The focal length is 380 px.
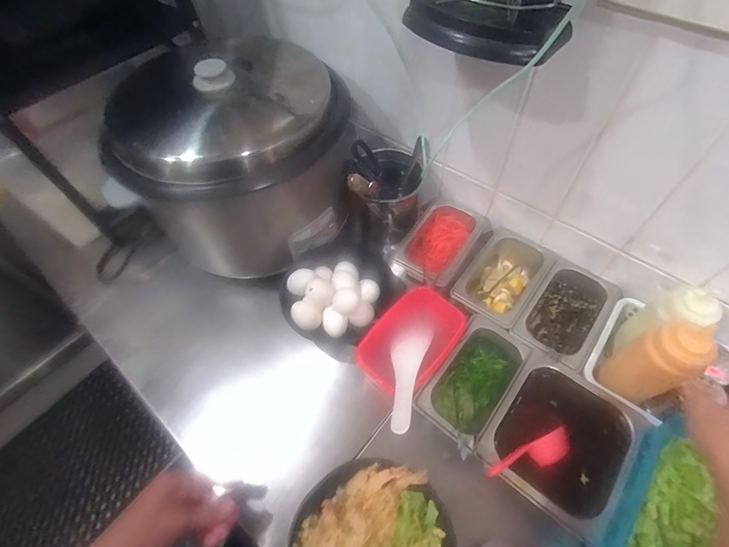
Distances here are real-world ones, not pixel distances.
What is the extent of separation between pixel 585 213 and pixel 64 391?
185.5 centimetres

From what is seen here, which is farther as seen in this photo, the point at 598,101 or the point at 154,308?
the point at 154,308

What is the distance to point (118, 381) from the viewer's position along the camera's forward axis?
59.27 inches

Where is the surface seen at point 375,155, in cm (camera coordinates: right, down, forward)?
(2.1, -21.3, 67.2)

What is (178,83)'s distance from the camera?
65.8 cm

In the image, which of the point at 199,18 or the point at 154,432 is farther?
the point at 154,432

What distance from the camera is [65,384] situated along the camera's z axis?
148.8cm

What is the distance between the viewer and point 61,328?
1.512 m

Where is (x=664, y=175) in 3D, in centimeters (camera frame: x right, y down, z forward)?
(35.1, -11.5, 43.6)

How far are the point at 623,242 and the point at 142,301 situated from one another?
806 millimetres

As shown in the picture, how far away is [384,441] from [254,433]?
0.238 metres

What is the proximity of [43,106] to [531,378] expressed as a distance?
0.840m

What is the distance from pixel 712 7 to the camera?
314 mm

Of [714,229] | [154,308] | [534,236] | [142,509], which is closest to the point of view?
[142,509]

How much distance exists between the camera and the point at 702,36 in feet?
1.091

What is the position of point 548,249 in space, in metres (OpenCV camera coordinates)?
(0.303, -0.040, 0.619)

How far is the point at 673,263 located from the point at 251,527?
64.7 cm

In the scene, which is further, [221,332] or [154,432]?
[154,432]

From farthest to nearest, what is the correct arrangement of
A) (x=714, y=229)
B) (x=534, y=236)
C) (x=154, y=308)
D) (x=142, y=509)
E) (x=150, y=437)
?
(x=150, y=437) > (x=154, y=308) > (x=534, y=236) > (x=714, y=229) > (x=142, y=509)

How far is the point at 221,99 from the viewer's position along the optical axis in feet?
1.798

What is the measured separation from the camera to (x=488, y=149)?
570 millimetres

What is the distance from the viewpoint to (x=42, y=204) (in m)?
0.729

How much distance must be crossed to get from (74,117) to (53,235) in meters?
0.334
